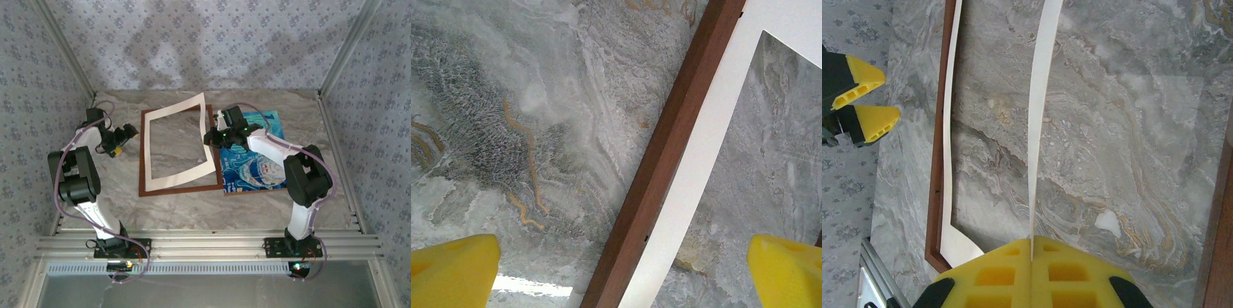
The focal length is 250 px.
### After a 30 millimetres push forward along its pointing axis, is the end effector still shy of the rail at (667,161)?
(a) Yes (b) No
a

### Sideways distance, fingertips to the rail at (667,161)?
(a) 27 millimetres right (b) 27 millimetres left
a

